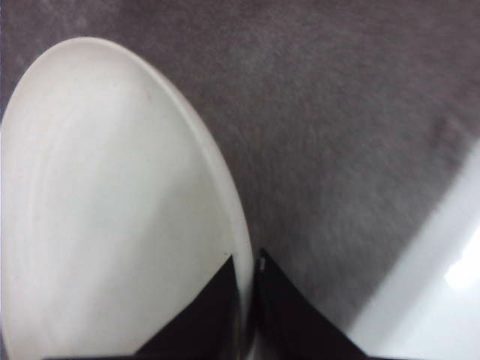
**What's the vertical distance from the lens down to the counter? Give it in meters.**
roughly 0.173 meters

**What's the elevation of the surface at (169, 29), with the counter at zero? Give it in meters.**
roughly 0.000 meters

